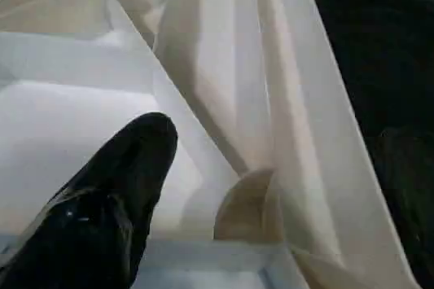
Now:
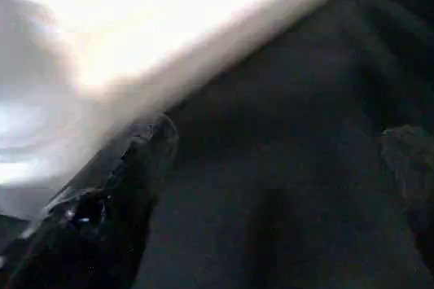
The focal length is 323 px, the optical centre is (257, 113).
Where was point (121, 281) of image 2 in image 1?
on the gripper
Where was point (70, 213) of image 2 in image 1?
on the gripper
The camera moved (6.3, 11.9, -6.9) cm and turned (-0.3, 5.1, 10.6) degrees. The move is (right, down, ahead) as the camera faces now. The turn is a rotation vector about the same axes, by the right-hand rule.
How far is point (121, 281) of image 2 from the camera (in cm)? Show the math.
Match in image 1: it moves with the camera, so can't triangulate
Depth by eye ~ 7.0 cm
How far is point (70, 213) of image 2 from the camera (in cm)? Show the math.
Match in image 1: it moves with the camera, so can't triangulate
Depth by eye ~ 6.0 cm
